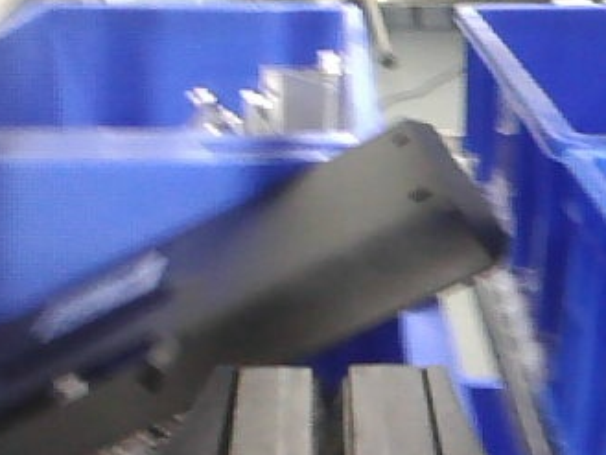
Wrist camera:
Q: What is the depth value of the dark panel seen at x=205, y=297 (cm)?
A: about 44.9 cm
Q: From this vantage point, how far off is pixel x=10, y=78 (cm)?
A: about 86.9 cm
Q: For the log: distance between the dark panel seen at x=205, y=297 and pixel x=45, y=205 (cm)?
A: about 17.3 cm
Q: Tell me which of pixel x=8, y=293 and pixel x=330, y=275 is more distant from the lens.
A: pixel x=8, y=293
